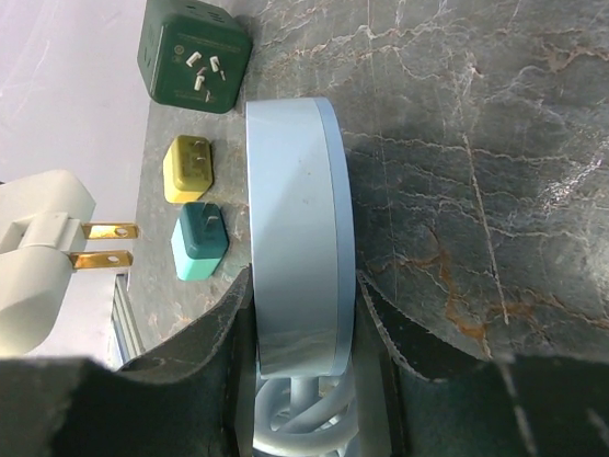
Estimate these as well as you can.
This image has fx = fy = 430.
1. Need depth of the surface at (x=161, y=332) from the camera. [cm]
Maybe 44.4 cm.
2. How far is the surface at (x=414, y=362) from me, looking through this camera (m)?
About 0.075 m from the camera.
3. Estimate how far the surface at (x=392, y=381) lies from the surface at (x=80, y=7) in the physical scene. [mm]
It's about 571 mm.
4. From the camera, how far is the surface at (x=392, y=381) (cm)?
That's 7.6 cm.
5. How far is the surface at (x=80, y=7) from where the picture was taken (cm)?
The camera is 49.0 cm from the surface at (x=80, y=7).
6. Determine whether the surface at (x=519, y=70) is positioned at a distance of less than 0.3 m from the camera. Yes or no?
yes
